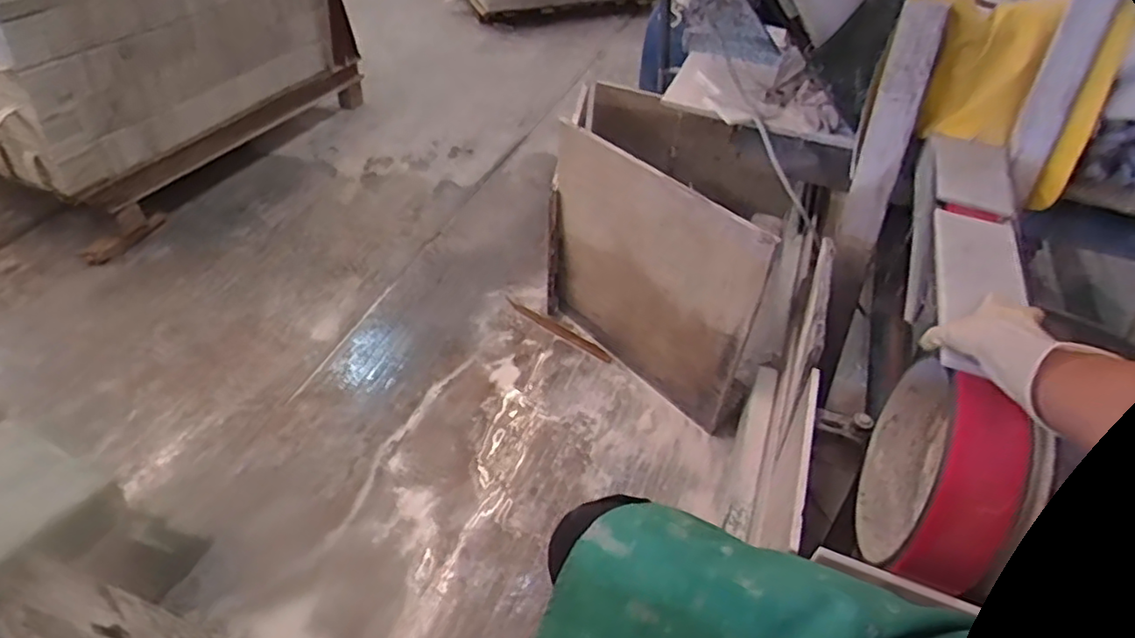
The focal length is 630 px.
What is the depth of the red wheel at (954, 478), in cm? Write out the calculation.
Edges: (987, 379), (903, 577)
Actual size ≈ 26.3 cm
Size in the image = sqrt((987 - 903)^2 + (577 - 379)^2) = 215 px
Depth = focal length * actual size / size in the image = 630 * 26.3 / 215 = 77.1 cm
